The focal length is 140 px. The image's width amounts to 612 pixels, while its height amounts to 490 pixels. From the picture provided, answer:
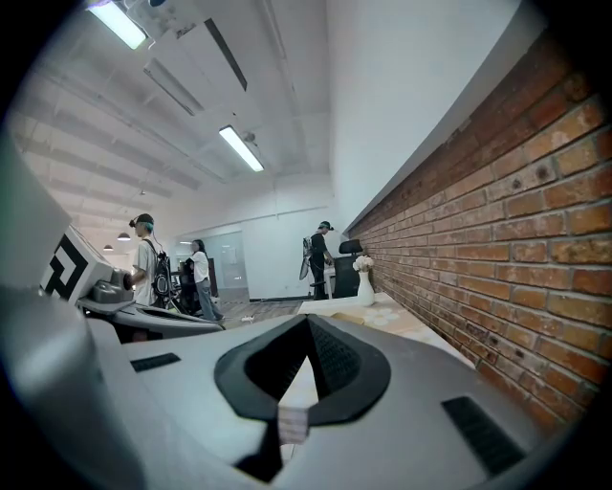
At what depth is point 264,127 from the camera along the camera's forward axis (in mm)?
2072

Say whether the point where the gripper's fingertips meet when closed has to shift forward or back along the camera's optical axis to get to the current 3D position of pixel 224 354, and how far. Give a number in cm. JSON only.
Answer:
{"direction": "back", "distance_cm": 6.0}

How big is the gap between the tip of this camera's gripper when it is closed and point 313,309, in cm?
84.9

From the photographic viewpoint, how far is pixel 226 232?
3.83m

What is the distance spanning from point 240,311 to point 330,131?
409.7 cm

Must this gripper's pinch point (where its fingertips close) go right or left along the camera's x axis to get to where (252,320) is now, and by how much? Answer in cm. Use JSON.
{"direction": "left", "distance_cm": 102.3}

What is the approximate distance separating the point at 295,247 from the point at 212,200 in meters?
2.97

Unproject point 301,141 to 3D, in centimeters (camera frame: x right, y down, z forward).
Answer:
(-11.8, -209.9, 254.8)

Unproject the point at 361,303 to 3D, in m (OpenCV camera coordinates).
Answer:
(0.326, 0.353, 0.802)

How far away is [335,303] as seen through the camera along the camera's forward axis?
0.92m

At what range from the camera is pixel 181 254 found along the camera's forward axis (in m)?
4.15

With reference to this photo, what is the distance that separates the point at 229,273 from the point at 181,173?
3202 millimetres

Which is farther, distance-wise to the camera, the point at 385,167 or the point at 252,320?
the point at 252,320

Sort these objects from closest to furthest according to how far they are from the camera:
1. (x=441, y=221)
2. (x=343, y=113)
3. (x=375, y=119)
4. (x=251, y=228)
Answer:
1. (x=441, y=221)
2. (x=375, y=119)
3. (x=343, y=113)
4. (x=251, y=228)

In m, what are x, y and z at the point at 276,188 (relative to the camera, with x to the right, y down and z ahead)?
(-0.800, -1.489, 3.577)

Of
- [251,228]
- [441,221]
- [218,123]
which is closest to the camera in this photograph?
[441,221]

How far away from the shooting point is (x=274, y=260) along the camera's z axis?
3526 millimetres

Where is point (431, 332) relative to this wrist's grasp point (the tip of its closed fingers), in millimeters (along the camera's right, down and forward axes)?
(473, 275, 285)

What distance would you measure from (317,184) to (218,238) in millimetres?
3236

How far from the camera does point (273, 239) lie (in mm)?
3549

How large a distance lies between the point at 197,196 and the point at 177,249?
2069mm

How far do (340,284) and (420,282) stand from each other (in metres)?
1.18

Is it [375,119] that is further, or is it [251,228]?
[251,228]

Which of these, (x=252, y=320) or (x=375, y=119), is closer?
(x=375, y=119)

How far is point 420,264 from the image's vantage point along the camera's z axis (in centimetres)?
70.2

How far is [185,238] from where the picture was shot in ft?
13.51

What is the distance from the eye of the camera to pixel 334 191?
329.0 cm
